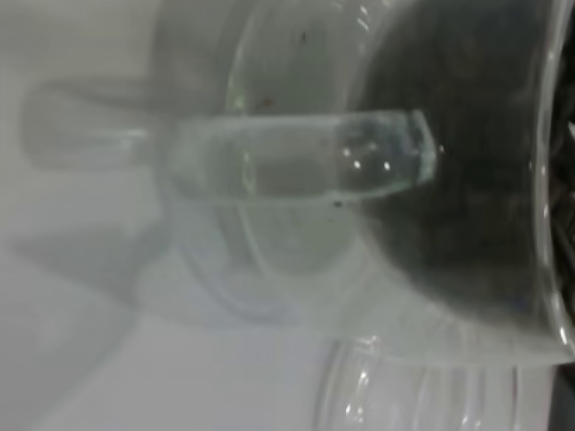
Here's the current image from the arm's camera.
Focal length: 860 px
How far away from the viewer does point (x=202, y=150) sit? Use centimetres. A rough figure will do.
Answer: ~20 cm.
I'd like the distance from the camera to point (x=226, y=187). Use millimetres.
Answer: ~200 mm.
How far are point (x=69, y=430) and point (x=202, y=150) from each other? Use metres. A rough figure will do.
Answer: ~0.07 m.
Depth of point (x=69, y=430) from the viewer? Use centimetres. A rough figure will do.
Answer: ~18 cm.
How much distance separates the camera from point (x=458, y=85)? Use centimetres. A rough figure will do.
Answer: ~16 cm.
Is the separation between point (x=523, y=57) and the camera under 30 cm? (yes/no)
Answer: Yes.
